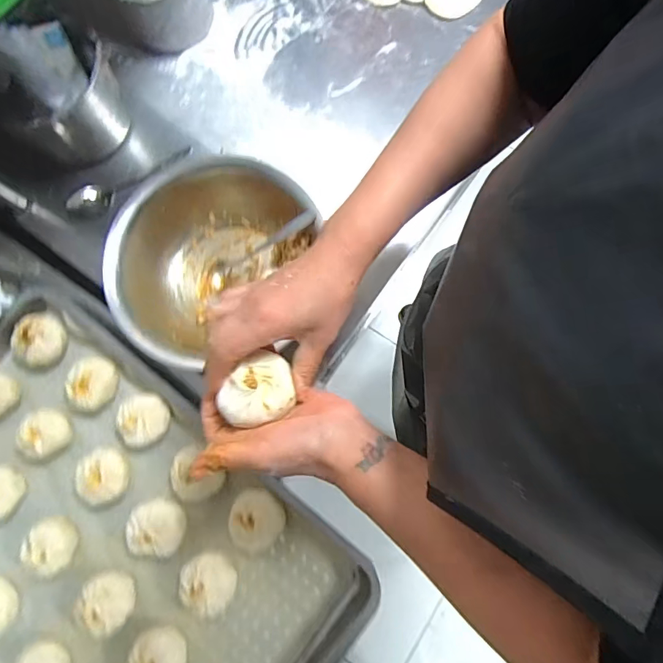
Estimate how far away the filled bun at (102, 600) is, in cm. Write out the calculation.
Edges: (106, 571), (106, 637)
Real size ≈ 7.7 cm
Size in the image = 637 − 571 = 66 px
Focal length ≈ 460 px
Depth = focal length × real size ÷ size in the image = 460 × 7.7 ÷ 66 = 53.7 cm
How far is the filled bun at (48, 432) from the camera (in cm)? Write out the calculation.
Edges: (17, 435), (72, 435)
Real size ≈ 6.9 cm
Size in the image = 72 − 17 = 55 px
Depth = focal length × real size ÷ size in the image = 460 × 6.9 ÷ 55 = 57.7 cm
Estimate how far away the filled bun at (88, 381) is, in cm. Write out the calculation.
Edges: (93, 356), (93, 414)
Real size ≈ 7.4 cm
Size in the image = 414 − 356 = 58 px
Depth = focal length × real size ÷ size in the image = 460 × 7.4 ÷ 58 = 58.7 cm
